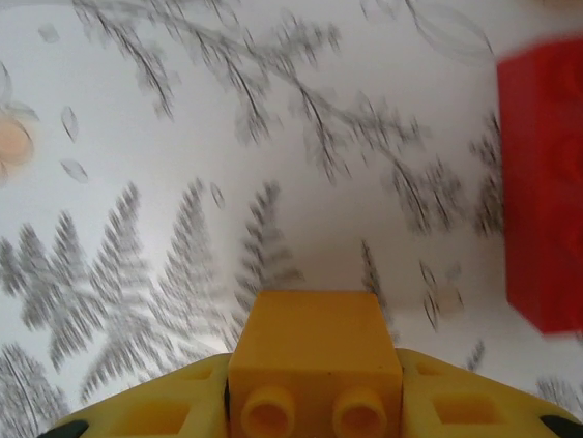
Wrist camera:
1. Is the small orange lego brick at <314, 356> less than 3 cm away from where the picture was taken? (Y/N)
N
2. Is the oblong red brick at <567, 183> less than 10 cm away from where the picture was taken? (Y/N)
Y
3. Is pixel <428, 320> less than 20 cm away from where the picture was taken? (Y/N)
Y
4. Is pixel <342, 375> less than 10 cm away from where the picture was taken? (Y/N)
Y
